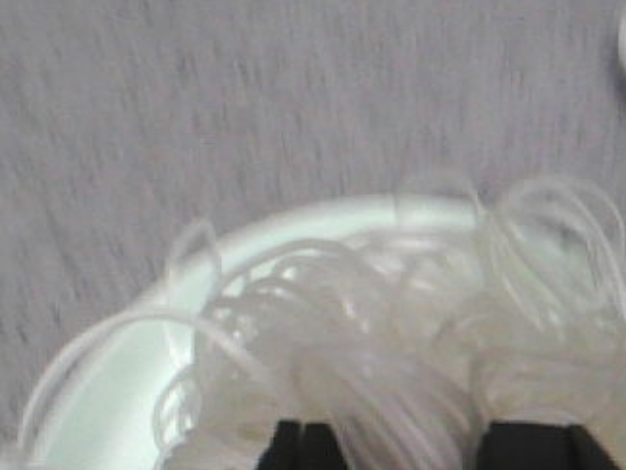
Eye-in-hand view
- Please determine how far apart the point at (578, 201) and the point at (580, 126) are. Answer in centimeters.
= 3.0
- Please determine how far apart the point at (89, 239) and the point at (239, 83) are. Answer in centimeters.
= 7.1
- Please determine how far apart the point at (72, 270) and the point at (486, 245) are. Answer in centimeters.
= 12.9
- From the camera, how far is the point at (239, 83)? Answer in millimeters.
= 325
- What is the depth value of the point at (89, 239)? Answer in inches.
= 12.0
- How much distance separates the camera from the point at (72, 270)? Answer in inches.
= 11.8
